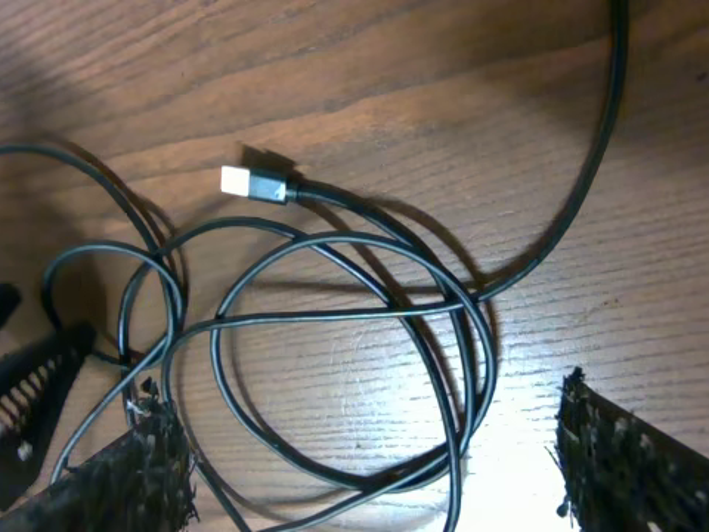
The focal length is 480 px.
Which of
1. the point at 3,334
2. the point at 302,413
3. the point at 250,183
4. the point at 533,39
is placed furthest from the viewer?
the point at 3,334

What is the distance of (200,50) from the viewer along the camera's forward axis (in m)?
0.219

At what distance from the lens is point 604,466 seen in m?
0.072

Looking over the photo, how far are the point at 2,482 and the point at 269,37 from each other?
0.221 meters

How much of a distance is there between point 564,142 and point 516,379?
94 millimetres

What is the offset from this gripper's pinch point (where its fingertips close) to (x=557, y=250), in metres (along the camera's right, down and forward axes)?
(0.077, -0.040, 0.086)

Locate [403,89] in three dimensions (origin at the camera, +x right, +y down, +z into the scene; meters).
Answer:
(0.020, -0.070, 0.190)

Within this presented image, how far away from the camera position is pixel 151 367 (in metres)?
0.261

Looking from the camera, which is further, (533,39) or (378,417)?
(378,417)

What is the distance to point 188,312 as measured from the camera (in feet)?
0.813

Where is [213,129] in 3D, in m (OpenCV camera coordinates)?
(-0.066, -0.064, 0.224)

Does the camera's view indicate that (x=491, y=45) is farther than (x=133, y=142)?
No

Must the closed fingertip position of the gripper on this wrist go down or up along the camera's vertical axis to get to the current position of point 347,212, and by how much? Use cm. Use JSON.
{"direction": "up", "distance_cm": 5.8}

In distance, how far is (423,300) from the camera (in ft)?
0.666

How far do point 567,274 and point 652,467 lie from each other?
0.407ft

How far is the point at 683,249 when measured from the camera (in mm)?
166

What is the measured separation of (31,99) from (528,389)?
0.292 metres

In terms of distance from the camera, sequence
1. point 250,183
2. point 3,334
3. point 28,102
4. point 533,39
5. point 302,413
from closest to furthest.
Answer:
point 533,39 → point 250,183 → point 302,413 → point 28,102 → point 3,334

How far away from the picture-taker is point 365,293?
212 millimetres

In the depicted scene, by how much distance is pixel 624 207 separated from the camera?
0.171m

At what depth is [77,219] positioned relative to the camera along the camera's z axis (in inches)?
10.38

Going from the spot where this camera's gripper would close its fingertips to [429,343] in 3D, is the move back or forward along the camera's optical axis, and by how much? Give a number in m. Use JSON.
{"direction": "forward", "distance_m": 0.111}

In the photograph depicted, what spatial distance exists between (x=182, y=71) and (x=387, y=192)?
0.377ft

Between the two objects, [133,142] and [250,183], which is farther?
[133,142]

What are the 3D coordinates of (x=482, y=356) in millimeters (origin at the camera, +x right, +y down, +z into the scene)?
(53, 38, 198)

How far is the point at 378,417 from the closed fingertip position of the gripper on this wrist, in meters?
0.130

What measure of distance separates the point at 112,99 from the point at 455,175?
0.177 metres
